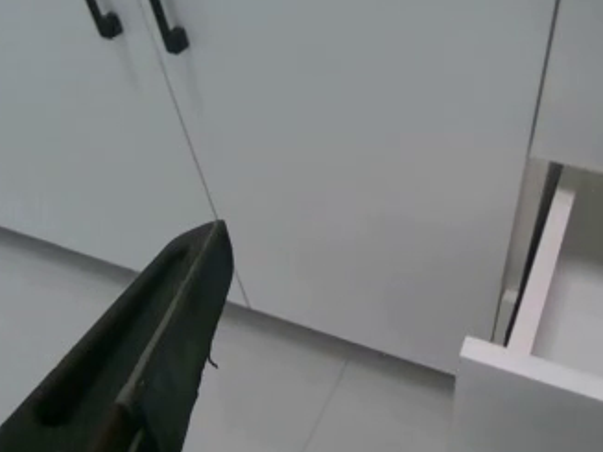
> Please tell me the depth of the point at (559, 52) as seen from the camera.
It's roughly 16.4in from the lens.
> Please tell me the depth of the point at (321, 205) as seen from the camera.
It's roughly 26.1in from the lens.
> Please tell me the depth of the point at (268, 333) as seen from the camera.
It's roughly 39.6in from the lens.
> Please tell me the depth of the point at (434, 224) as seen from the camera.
It's roughly 23.8in from the lens.
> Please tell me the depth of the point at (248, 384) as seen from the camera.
It's roughly 37.5in from the lens.
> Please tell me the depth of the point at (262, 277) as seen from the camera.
It's roughly 32.4in from the lens.
